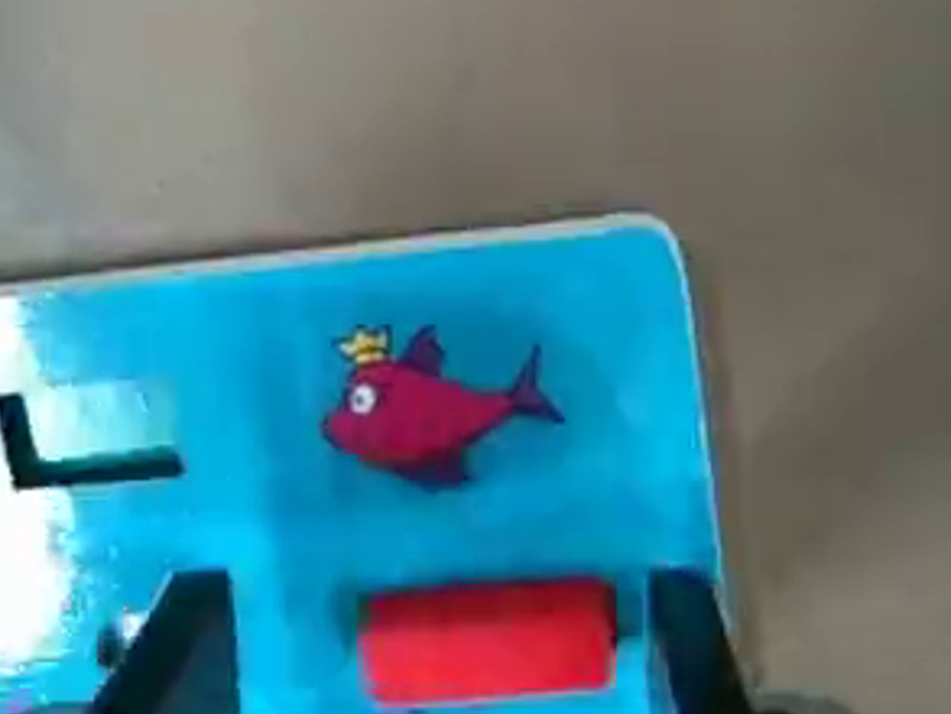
the small red block at (517, 637) aperture needed	1.4 centimetres
the small red block at (517, 637) overall length	3.3 centimetres
depth reading for the small red block at (517, 637)	16.1 centimetres
